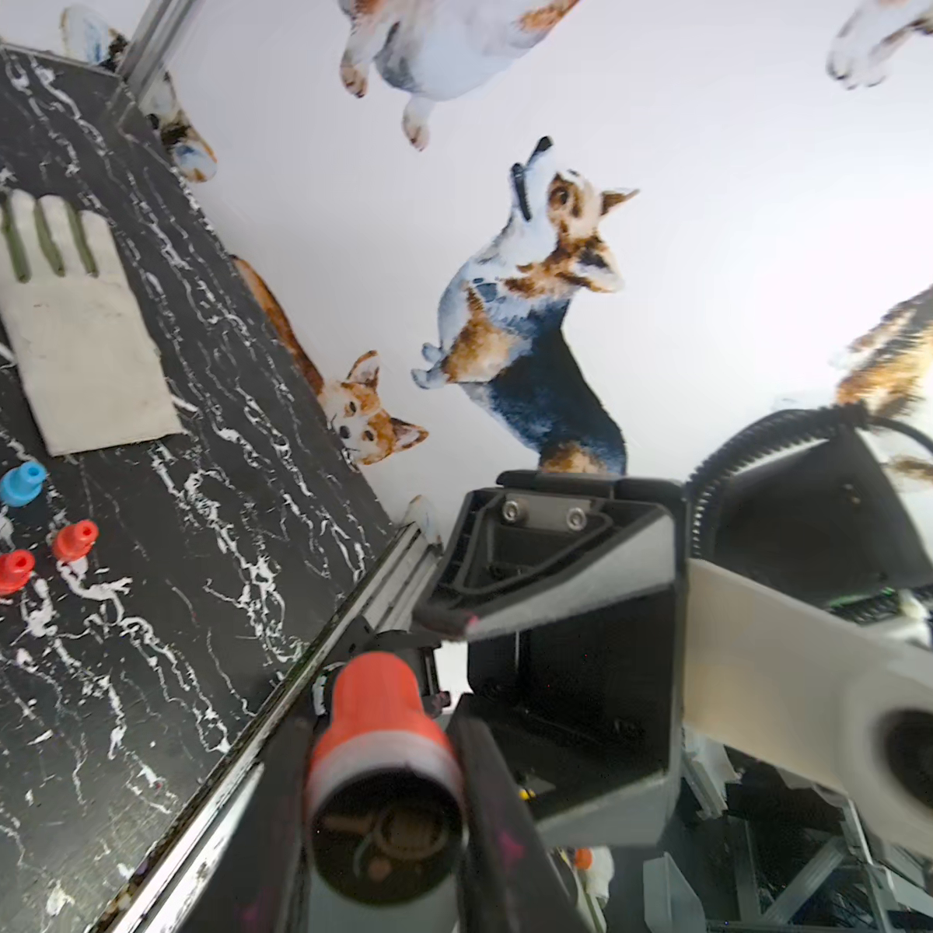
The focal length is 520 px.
object width the white glove	0.132 m
the white glove camera distance	0.494 m
the white glove length estimate	0.244 m
